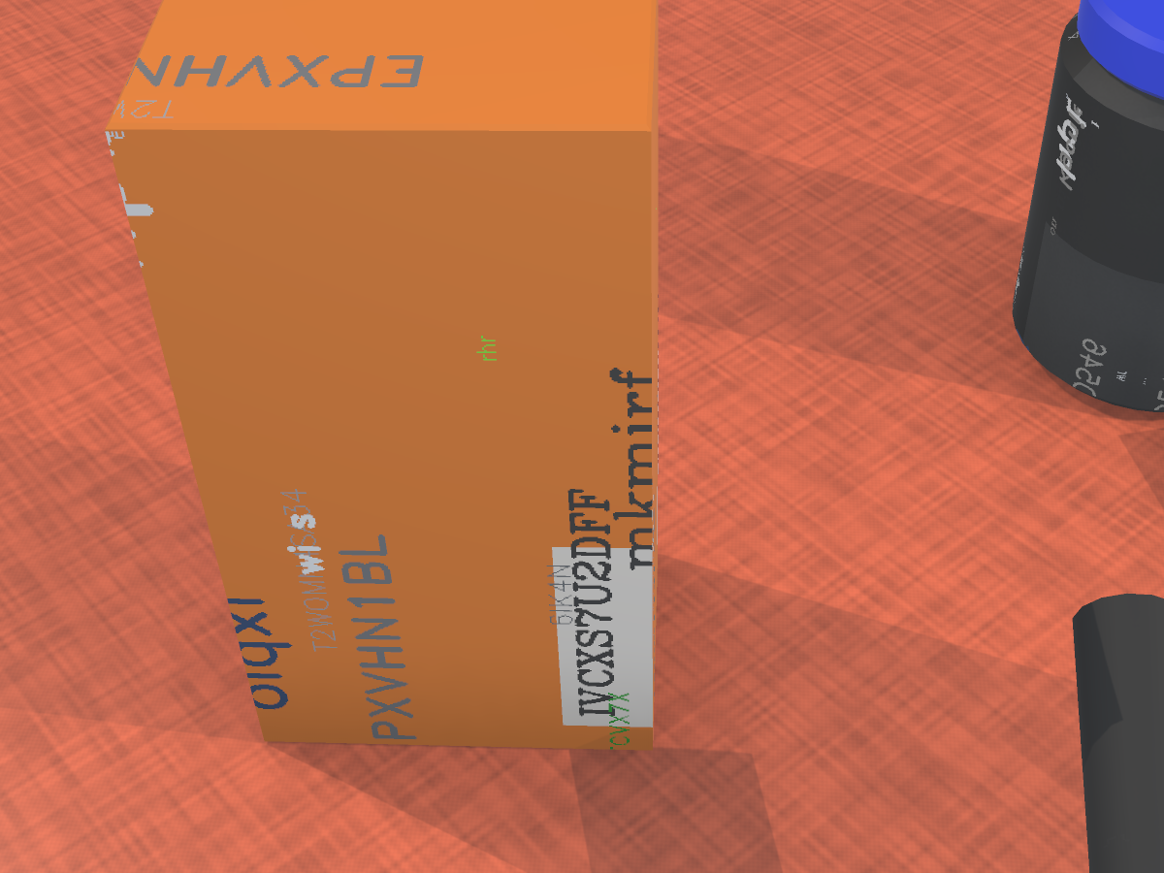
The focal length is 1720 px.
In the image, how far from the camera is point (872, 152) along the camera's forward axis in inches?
22.66

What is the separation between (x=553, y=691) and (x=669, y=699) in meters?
0.038

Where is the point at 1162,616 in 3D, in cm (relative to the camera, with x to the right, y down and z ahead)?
(11.2, 3.5, 33.2)

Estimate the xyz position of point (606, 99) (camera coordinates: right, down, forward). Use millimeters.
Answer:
(4, -57, 290)

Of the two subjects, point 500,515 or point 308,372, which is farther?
point 500,515

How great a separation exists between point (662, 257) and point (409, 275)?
9.39 inches

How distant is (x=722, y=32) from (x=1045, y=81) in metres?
0.117

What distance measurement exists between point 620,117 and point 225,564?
13.8cm

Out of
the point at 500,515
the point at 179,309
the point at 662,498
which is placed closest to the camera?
the point at 179,309

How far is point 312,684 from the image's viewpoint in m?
0.391

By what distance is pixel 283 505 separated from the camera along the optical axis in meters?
0.351

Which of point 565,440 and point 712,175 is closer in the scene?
point 565,440

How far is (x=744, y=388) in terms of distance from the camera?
19.40 inches

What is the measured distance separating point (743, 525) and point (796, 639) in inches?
1.59

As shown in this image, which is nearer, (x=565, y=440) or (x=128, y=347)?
(x=565, y=440)

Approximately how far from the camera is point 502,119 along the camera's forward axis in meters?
0.286

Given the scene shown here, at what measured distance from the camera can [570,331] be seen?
31.5 centimetres

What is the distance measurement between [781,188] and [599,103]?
0.923 ft

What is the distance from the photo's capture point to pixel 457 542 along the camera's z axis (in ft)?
1.167

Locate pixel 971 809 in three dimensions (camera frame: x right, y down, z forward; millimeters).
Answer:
(88, 84, 388)

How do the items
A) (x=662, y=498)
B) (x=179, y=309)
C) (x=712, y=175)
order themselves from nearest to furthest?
(x=179, y=309) → (x=662, y=498) → (x=712, y=175)

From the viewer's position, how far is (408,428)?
1.095 ft

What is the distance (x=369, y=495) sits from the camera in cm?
34.7
